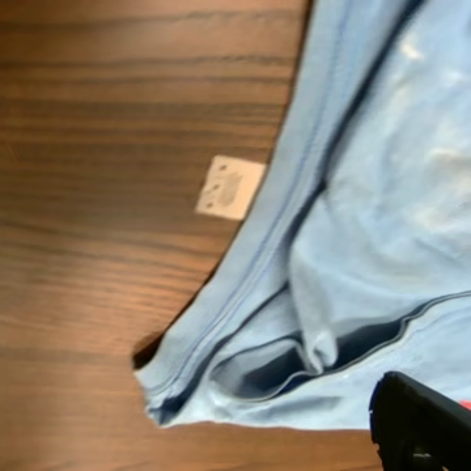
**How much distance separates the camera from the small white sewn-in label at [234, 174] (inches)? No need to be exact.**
~7 in

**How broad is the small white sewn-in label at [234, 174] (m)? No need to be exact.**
~0.02 m

